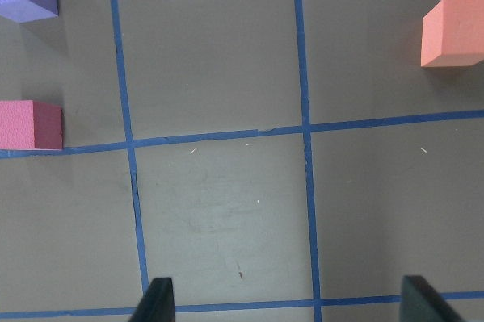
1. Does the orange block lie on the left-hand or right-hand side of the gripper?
right
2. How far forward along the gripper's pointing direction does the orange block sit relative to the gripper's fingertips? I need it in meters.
0.293 meters
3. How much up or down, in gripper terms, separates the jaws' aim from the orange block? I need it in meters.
0.157 meters up
